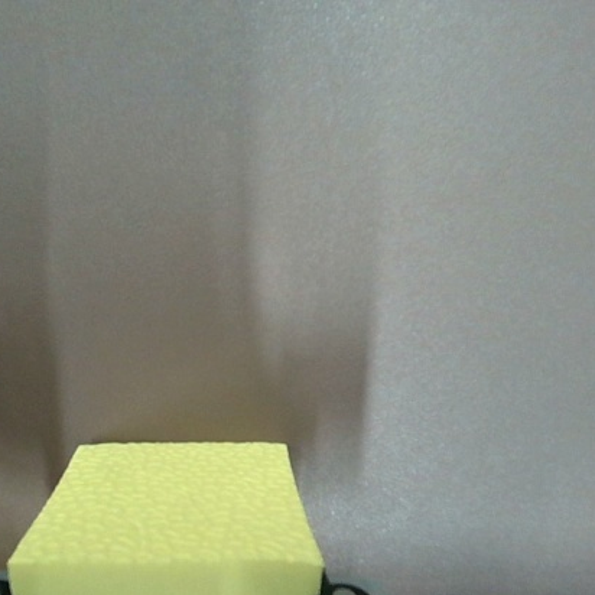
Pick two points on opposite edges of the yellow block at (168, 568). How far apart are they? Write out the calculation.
Real span ≈ 6.0 cm
Edges: (9, 568), (322, 568)
Span in the image = 322 - 9 = 313 px
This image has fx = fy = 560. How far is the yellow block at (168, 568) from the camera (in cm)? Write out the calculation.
Distance = focal length * real span / span in the image = 560 * 6.0 / 313 = 10.7 cm
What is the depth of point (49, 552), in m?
0.107
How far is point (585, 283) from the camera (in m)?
0.147
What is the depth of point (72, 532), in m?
0.113
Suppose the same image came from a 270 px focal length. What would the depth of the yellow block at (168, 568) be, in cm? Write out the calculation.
Distance = focal length * real span / span in the image = 270 * 6.0 / 313 = 5.2 cm
